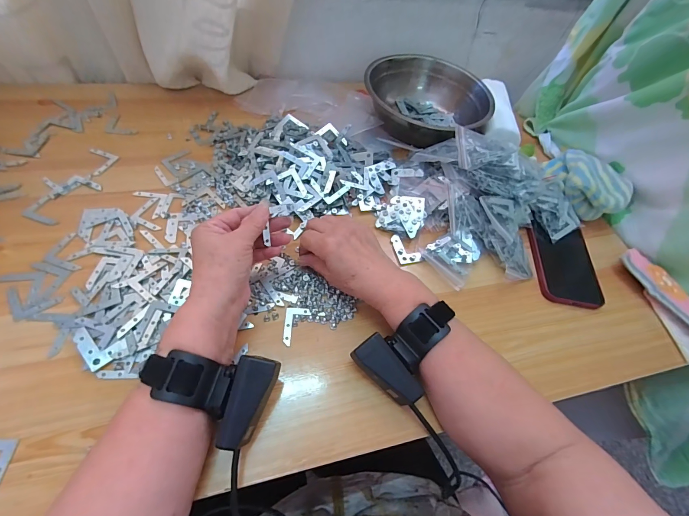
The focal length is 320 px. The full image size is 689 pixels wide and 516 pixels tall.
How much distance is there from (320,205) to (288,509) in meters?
0.393

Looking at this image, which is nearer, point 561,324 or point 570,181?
point 561,324

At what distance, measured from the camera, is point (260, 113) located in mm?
541

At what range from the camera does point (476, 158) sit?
41.5 centimetres

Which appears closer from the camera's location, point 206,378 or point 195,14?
point 206,378

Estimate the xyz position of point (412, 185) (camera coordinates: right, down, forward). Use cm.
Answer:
(9.9, -10.6, 46.6)

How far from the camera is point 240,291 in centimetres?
28.7

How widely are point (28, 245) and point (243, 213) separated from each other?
0.267 m

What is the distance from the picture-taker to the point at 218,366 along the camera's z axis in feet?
0.854

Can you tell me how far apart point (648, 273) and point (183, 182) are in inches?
24.87

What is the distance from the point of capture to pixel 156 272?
0.357 metres

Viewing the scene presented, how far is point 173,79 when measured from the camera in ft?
1.696

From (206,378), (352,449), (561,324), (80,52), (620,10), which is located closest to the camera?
(206,378)

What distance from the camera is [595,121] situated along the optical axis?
19.36 inches

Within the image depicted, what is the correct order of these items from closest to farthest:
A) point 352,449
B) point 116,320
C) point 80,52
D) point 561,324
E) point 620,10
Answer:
point 352,449 → point 116,320 → point 561,324 → point 620,10 → point 80,52

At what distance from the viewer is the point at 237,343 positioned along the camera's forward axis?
1.072 ft

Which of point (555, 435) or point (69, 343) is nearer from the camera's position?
point (555, 435)

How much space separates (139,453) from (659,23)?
71.8cm

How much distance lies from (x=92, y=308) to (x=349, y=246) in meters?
0.270

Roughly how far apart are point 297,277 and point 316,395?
0.131 m

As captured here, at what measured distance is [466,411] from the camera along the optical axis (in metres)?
0.277

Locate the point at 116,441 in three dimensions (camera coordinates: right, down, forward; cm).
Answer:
(-15.3, 12.3, 21.5)

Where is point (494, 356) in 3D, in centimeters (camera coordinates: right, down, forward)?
(14.0, 9.1, 29.8)
